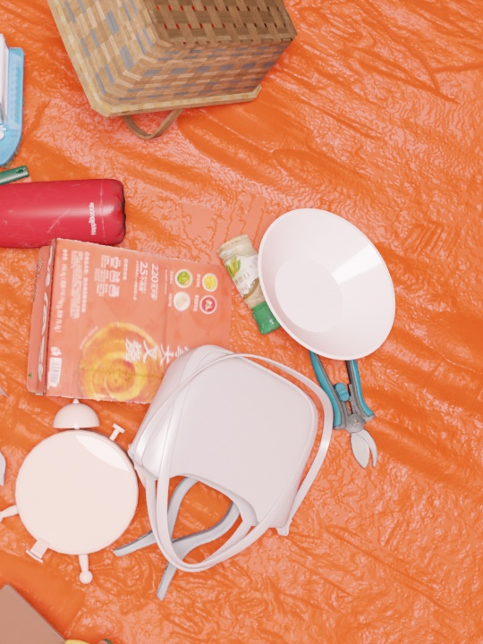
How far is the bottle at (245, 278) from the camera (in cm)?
91.1
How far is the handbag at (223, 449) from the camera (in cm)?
84.3
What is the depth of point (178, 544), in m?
0.88
